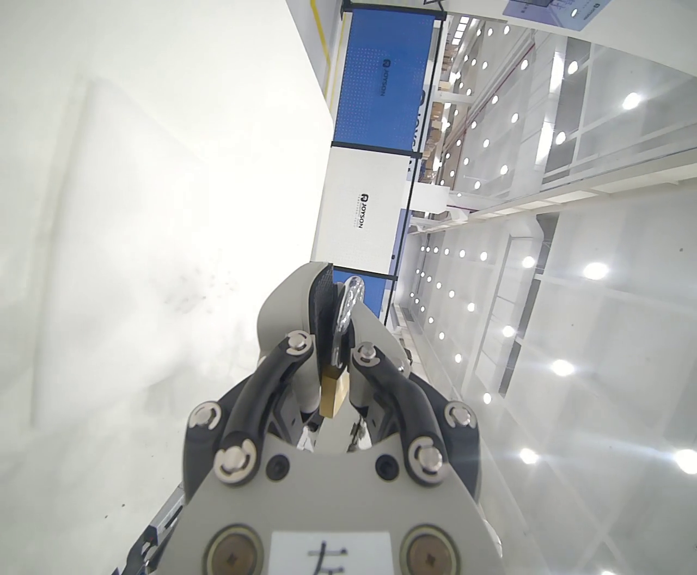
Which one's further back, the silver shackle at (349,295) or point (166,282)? Point (166,282).
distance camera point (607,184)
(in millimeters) Approx. 3267mm.
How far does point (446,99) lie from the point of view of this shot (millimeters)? Approx. 6009mm.
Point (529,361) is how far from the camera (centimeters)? Approx. 442.1cm.
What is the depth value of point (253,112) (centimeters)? Approx. 28.2cm.
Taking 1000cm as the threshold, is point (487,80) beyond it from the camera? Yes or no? No.
